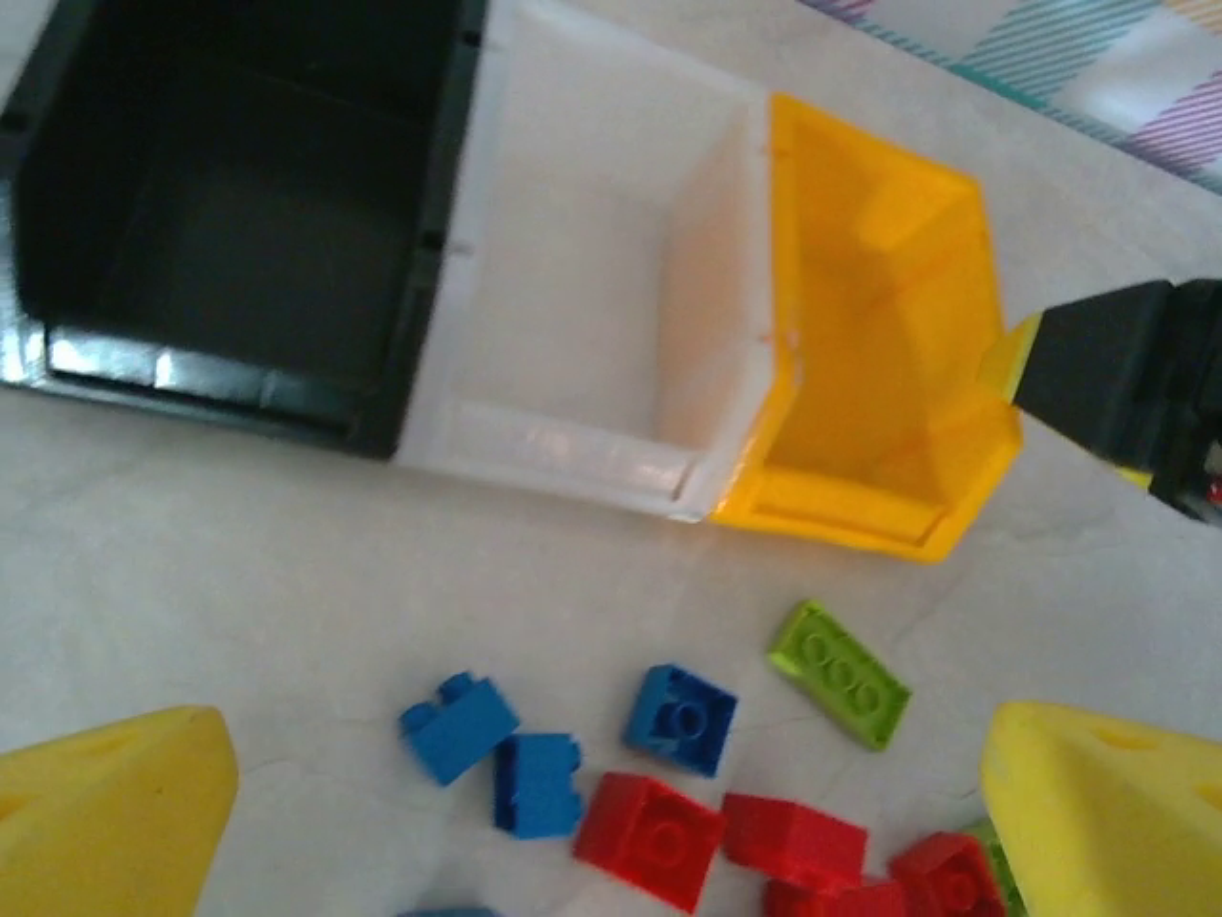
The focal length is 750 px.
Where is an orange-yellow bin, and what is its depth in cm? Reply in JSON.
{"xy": [881, 447], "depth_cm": 37.1}
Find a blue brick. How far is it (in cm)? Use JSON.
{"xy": [451, 736], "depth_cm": 23.6}
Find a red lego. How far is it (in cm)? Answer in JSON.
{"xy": [778, 839], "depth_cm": 25.5}
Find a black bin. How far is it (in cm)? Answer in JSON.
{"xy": [226, 170], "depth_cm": 30.0}
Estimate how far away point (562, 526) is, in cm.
30.6
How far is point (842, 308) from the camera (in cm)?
40.2
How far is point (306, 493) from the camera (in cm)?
27.3
